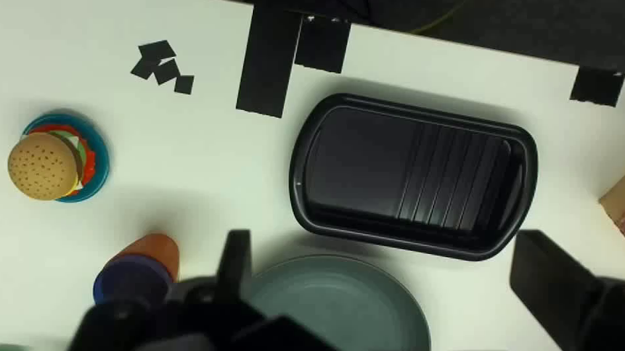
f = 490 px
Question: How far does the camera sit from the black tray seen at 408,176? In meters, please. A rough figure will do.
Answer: I'd say 0.54 m.

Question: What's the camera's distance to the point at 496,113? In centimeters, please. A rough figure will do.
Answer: Close to 53 cm.

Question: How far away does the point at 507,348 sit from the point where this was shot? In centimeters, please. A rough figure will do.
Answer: Around 61 cm.

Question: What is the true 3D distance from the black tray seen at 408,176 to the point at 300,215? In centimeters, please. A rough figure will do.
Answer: I get 13 cm.

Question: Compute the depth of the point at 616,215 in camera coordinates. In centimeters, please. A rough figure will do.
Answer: It's 53 cm away.

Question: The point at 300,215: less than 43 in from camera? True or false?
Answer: True.

